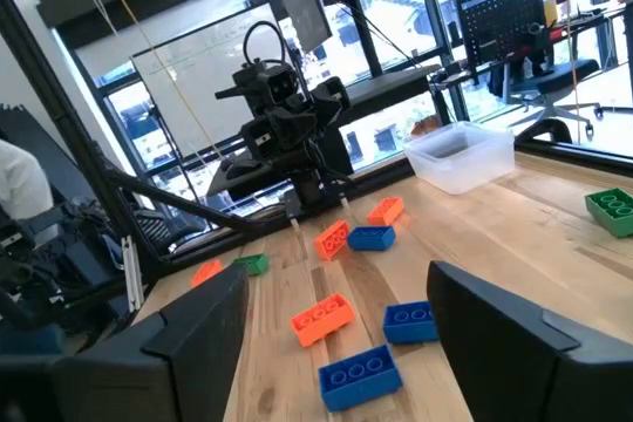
In the wrist camera image, pointing straight at the blue block located at (x=360, y=379) requires the gripper to move down.
The left-right offset of the green block located at (x=623, y=216) with respect to the end effector is 30 cm right.
The along-axis distance from the fingertips to the blue block located at (x=360, y=379) works out to 15 cm.
Along the camera's viewing axis, the green block located at (x=623, y=216) is 37 cm out.
Relative to the gripper, the blue block located at (x=360, y=379) is on the right.
